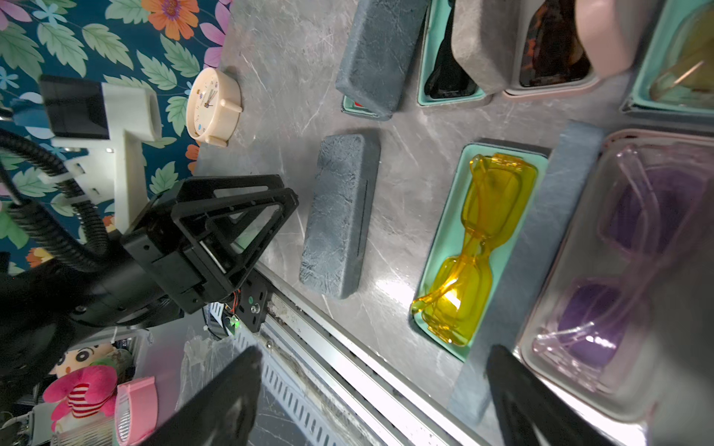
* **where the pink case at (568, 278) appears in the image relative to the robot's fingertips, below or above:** Above
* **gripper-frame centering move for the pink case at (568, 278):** Right: 14.3 cm, down: 2.6 cm
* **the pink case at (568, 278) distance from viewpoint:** 17.6 cm
